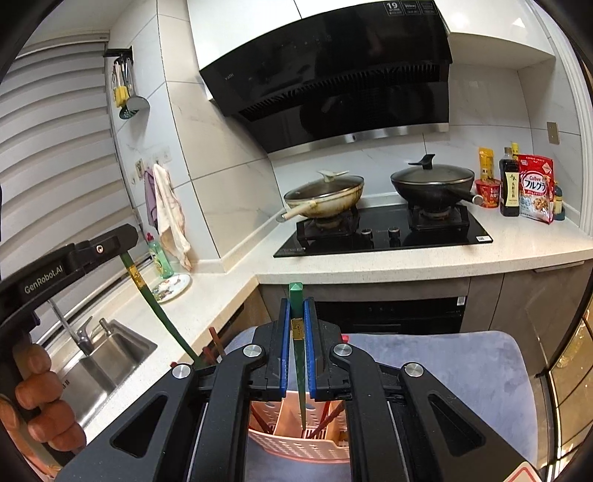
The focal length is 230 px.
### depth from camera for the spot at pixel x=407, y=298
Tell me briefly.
The spot at pixel x=407, y=298 appears at a camera distance of 23.9 in.

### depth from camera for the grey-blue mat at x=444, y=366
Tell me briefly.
The grey-blue mat at x=444, y=366 appears at a camera distance of 12.9 in.

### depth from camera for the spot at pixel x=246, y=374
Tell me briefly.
The spot at pixel x=246, y=374 appears at a camera distance of 2.7 in.

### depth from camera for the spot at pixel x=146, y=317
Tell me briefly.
The spot at pixel x=146, y=317 appears at a camera distance of 25.7 in.

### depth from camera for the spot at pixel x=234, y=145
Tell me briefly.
The spot at pixel x=234, y=145 appears at a camera distance of 35.5 in.

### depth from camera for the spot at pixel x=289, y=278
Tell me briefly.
The spot at pixel x=289, y=278 appears at a camera distance of 28.1 in.

